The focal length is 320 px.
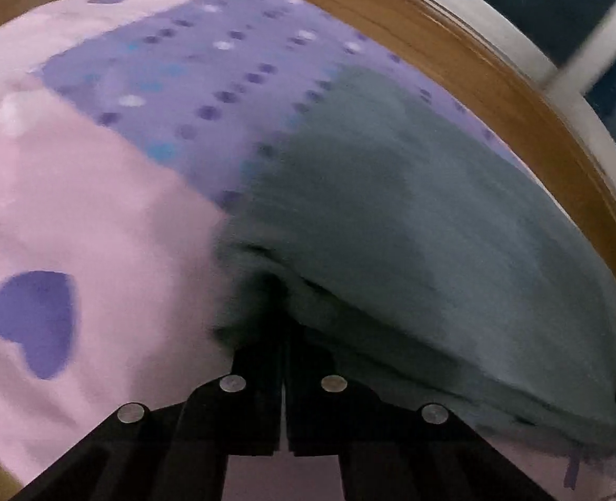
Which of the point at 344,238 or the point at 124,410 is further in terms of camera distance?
the point at 344,238

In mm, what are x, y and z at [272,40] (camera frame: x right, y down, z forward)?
(-19, -127, 166)

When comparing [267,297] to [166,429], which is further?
[267,297]

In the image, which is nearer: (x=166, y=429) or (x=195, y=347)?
(x=166, y=429)

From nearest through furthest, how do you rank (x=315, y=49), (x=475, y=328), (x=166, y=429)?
(x=166, y=429)
(x=475, y=328)
(x=315, y=49)

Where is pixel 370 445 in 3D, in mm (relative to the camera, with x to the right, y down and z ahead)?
(14, 40, 58)

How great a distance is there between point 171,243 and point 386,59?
0.209 metres

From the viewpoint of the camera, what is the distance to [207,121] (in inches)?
4.85

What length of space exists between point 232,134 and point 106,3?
14.9cm

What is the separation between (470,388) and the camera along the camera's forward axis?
0.388ft

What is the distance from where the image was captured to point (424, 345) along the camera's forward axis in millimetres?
116

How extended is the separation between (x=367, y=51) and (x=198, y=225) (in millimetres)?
190

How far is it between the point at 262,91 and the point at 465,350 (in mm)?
148

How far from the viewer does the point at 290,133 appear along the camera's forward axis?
0.136 metres

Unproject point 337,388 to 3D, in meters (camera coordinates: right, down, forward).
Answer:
(0.008, 0.035, 0.077)

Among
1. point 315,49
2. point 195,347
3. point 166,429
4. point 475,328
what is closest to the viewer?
point 166,429

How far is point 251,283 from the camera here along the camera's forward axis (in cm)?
10.6

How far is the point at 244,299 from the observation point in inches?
4.05

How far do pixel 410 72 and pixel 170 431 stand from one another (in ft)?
0.860

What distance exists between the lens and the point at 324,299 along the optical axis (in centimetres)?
11.1

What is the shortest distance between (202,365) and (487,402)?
124 millimetres

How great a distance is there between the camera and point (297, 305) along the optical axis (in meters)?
0.108

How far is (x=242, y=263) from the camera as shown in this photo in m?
0.107
